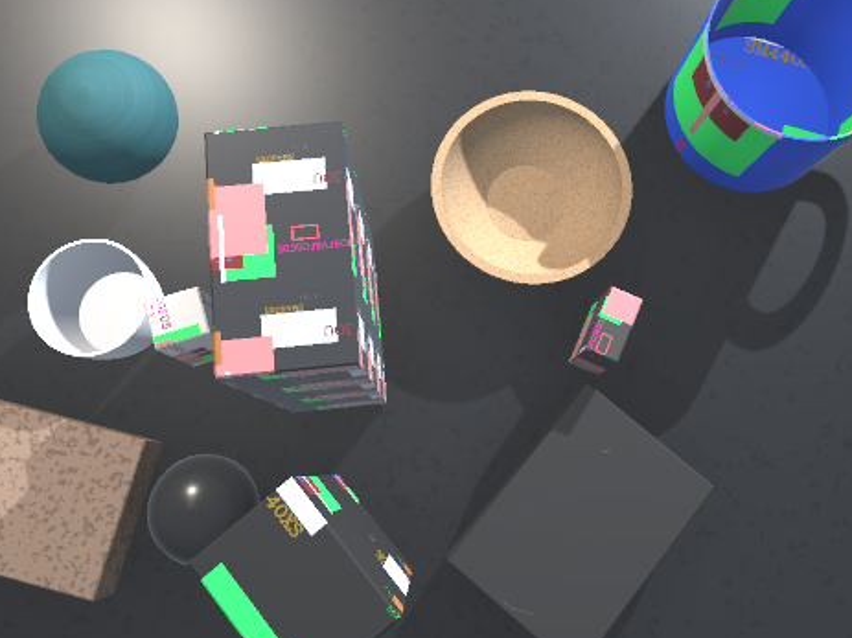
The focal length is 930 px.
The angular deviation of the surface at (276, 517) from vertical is 90 deg.
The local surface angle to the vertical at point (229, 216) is 90 deg.
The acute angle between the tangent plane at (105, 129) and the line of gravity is 55 deg.
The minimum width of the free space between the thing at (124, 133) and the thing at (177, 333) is 7 cm.
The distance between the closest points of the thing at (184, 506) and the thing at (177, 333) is 5 cm.
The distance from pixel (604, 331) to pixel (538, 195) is 10 cm.
